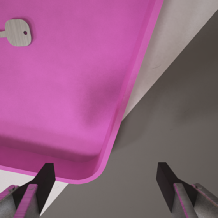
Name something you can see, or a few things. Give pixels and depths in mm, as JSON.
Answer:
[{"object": "key", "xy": [17, 32], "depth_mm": 151}]

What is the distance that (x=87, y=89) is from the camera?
6.92 inches

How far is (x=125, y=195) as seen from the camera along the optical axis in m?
0.239

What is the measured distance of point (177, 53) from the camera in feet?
0.551

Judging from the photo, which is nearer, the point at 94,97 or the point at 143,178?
the point at 94,97

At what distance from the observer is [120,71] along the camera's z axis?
0.557 feet

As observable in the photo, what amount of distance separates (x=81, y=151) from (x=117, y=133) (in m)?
0.059

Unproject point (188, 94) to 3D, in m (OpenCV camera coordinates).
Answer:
(0.103, -0.019, 0.185)

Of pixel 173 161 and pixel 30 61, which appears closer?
pixel 30 61

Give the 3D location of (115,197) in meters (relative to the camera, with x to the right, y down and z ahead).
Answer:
(0.011, 0.148, 0.239)

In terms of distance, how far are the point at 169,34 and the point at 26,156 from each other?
23.5 centimetres

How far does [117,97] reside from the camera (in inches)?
7.09

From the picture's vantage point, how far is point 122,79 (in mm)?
173

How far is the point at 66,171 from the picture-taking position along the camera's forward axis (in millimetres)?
189

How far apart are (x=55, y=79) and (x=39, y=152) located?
109mm

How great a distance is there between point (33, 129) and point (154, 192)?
216 mm

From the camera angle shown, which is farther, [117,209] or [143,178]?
[117,209]

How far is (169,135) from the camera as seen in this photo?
204mm
